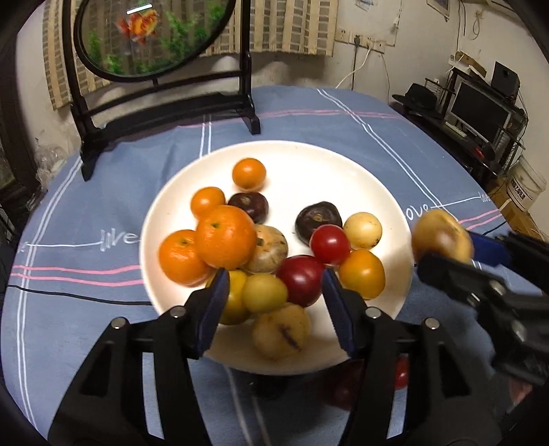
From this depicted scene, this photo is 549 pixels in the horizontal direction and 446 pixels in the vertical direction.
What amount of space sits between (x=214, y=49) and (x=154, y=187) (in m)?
0.830

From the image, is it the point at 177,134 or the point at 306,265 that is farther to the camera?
the point at 177,134

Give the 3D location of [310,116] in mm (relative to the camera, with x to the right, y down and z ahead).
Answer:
(74, -206, 390)

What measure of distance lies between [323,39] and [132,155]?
899 mm

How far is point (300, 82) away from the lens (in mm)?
918

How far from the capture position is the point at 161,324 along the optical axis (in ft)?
0.212

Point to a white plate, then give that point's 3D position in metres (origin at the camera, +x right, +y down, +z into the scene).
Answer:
(360, 172), at (0.104, -0.054, 0.234)

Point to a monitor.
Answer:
(480, 110)

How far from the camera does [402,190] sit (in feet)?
0.844

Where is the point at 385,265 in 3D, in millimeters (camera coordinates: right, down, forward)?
(103, 45, 174)

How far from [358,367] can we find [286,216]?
0.158 metres

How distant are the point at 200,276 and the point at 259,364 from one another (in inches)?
3.11

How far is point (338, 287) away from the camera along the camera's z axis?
9.5 centimetres

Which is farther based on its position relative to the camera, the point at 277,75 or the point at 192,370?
the point at 277,75

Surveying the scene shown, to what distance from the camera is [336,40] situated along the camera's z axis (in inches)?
29.92

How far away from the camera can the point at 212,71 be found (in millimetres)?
783

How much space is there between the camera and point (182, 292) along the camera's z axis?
15.5cm

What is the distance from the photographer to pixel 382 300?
147 mm

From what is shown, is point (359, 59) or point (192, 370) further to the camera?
point (359, 59)
